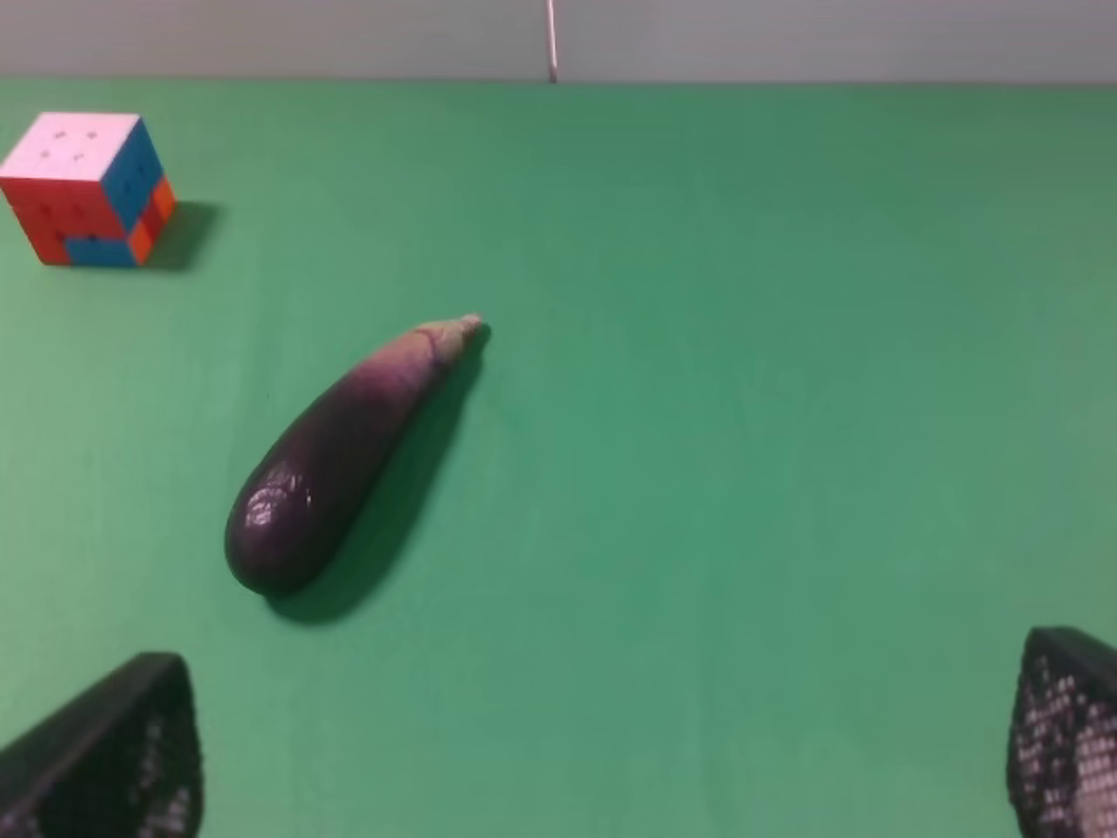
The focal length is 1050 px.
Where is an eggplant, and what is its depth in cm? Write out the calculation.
Pixel: (334, 473)
Opposite edges: (302, 412), (385, 466)
Size in the image = √((385 - 302)² + (466 - 412)²) = 99 px
Actual size ≈ 4.1 cm
Depth = focal length · actual size / size in the image = 1050 · 4.1 / 99 = 43.5 cm
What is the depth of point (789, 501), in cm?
43.0
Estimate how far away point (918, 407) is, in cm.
46.1
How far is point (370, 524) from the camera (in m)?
0.433
